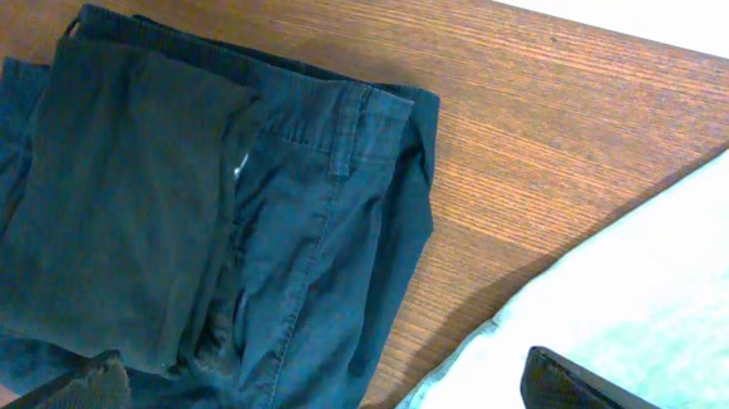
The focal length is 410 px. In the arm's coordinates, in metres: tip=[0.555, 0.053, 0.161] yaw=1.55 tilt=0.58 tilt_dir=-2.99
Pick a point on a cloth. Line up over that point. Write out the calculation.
Cloth: at (624, 308)
Where the gripper would land: (354, 316)
Gap right in the image ≈ 0.157 m
Gap up in the image ≈ 0.005 m
Image right, in the arm's axes = (cos(yaw), sin(yaw)) = (cos(1.55), sin(1.55)) = (0.021, 1.000)
Image up, in the arm's axes = (-sin(yaw), cos(yaw)) = (-1.000, 0.021)
Move = gap right × image right + gap up × image up = 0.157 × (0.021, 1.000) + 0.005 × (-1.000, 0.021) = (-0.002, 0.157) m
New position = tip + move = (0.555, 0.053) + (-0.002, 0.157) = (0.553, 0.210) m
Length of the move = √((-0.002)² + 0.157²) = 0.157 m
Lined up before the move (within 0.02 m)? 0.157 ≥ 0.02, so no
